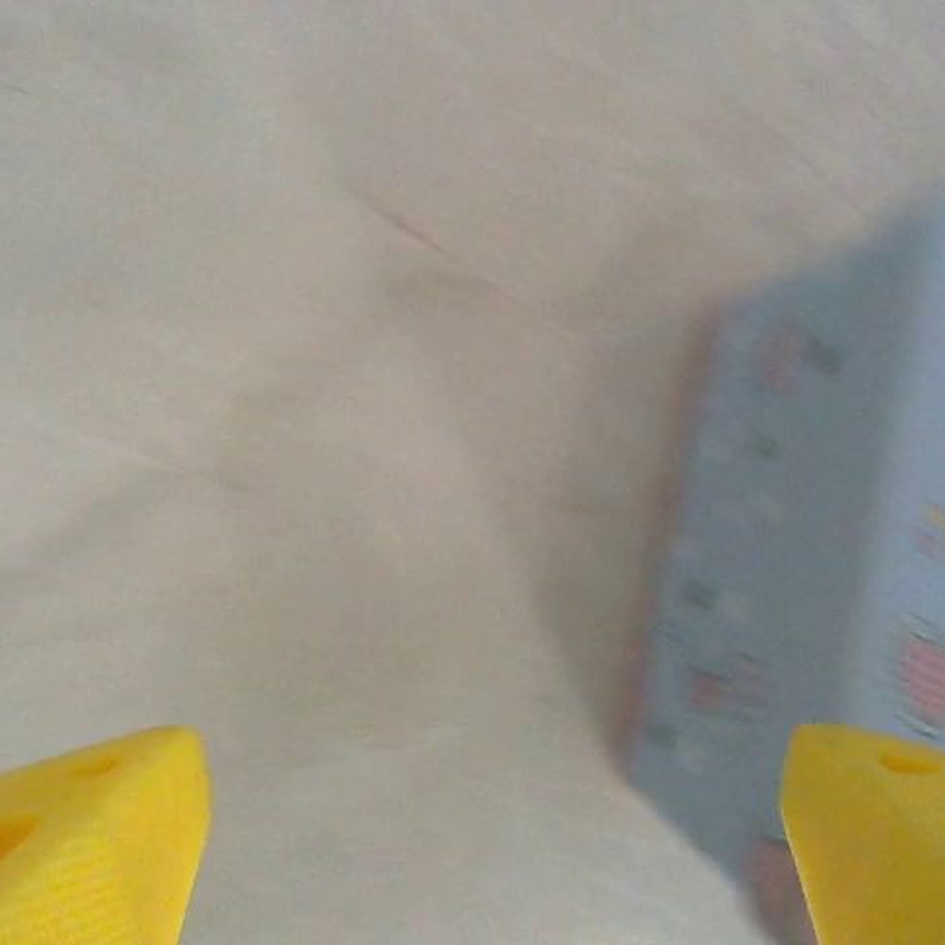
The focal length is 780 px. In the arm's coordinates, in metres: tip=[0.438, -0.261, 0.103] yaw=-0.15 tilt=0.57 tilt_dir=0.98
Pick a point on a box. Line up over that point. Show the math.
Box: pixel (900, 556)
Spot straight below the gripper: (395, 655)
Gap right in the picture ≈ 0.063 m
Gap up in the picture ≈ 0.025 m
Picture right, in the arm's axes = (cos(yaw), sin(yaw)) = (cos(-0.15), sin(-0.15)) = (0.989, -0.149)
Picture up, in the arm's axes = (-sin(yaw), cos(yaw)) = (0.149, 0.989)
Move = gap right * picture right + gap up * picture up = 0.063 * (0.989, -0.149) + 0.025 * (0.149, 0.989) = (0.066, 0.015) m
New position = tip + move = (0.438, -0.261) + (0.066, 0.015) = (0.504, -0.246) m
Distance to move = sqrt(0.066^2 + 0.015^2) = 0.068 m
Lined up before moving (within 0.02 m)? 0.068 >= 0.02, so no
